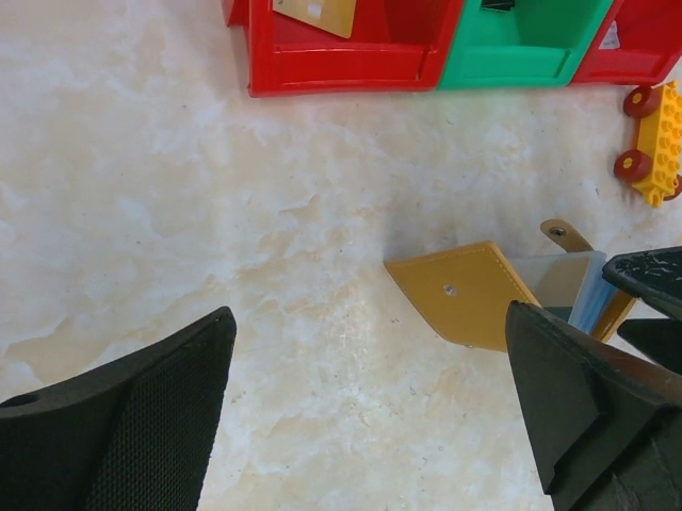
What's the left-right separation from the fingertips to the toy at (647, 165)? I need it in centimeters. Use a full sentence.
To be in line with the toy at (647, 165), the fingertips should slide 23.1 centimeters right.

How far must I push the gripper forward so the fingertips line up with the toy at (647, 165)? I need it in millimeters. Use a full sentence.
In the gripper's forward direction, the gap from the tips to the toy at (647, 165) measures 231 millimeters.

